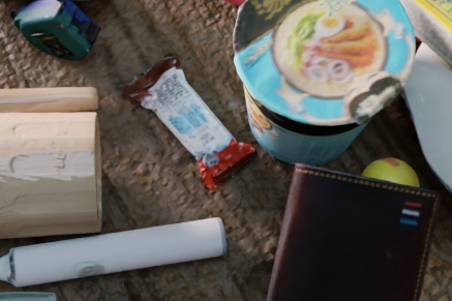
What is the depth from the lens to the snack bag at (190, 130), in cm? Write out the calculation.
Edge pixels: (146, 71), (234, 172)
Actual size across the line of sight: about 9.3 cm
Size in the image = sqrt((234 - 146)^2 + (172 - 71)^2) = 134 px
Focal length: about 950 px
Depth = focal length * actual size / size in the image = 950 * 9.3 / 134 = 65.9 cm
